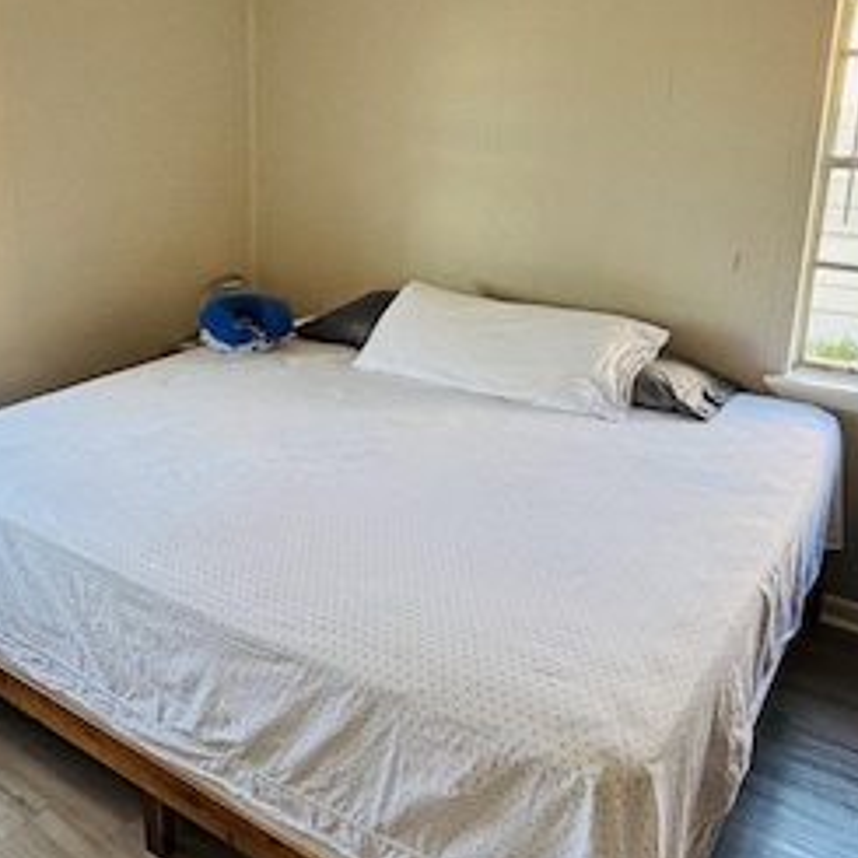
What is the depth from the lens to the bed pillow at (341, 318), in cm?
350.0
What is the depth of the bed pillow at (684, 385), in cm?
271.1
